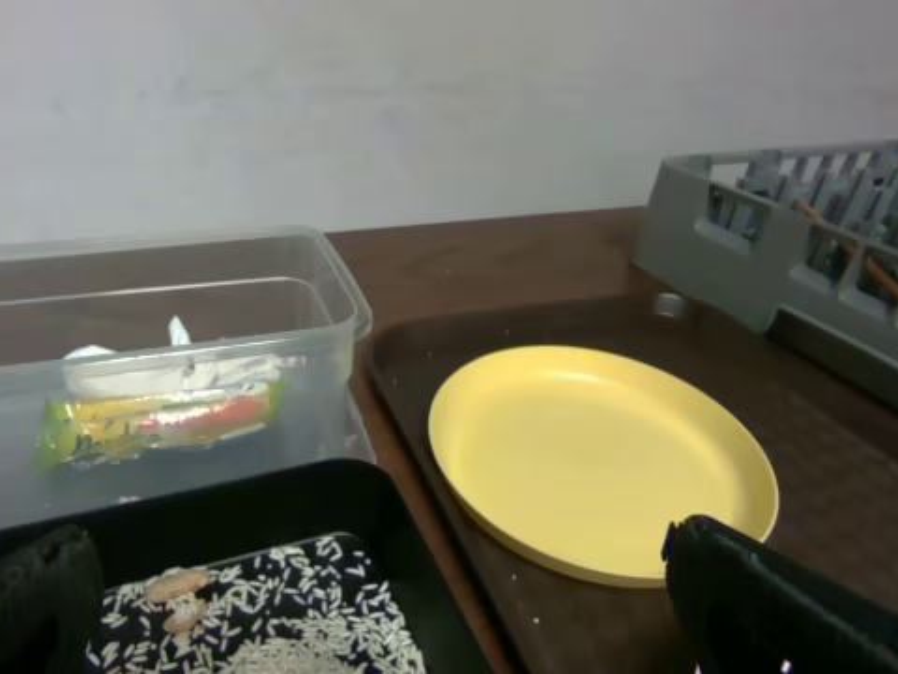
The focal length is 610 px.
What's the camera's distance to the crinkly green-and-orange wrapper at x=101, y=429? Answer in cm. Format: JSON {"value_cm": 25.8}
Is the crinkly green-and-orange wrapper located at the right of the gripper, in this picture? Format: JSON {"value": false}
